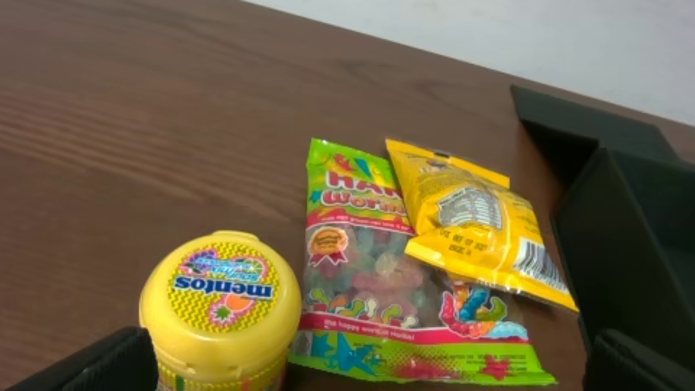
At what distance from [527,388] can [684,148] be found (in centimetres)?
45.8

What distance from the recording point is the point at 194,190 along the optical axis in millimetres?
333

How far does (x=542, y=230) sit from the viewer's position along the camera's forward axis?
38.0 centimetres

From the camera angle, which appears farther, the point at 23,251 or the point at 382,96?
the point at 382,96

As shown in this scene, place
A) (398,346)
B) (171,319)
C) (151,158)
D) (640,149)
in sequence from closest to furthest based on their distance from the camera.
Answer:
(171,319) → (398,346) → (151,158) → (640,149)

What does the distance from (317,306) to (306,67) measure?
0.310m

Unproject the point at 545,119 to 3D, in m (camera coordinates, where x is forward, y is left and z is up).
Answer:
(0.527, -0.227, 0.087)

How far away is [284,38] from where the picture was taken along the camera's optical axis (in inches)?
21.05

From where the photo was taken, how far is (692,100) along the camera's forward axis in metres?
0.600

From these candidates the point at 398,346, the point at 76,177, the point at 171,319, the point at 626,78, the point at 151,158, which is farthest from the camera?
the point at 626,78

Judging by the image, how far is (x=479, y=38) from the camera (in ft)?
1.922

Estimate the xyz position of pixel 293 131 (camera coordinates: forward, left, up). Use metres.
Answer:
(0.409, 0.046, 0.056)

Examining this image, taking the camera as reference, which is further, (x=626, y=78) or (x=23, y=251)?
(x=626, y=78)

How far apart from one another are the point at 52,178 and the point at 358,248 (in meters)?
0.205

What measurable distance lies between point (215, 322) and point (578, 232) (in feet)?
0.930

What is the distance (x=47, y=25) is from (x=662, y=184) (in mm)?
557

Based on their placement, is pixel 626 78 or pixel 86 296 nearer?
pixel 86 296

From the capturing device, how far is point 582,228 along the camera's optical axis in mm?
340

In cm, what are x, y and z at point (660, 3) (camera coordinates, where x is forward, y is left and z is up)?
(53.2, -37.1, 22.7)

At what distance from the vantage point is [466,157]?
435mm

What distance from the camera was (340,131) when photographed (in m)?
0.424

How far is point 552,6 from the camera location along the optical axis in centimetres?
55.0

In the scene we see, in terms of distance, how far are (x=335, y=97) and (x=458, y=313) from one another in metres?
0.264
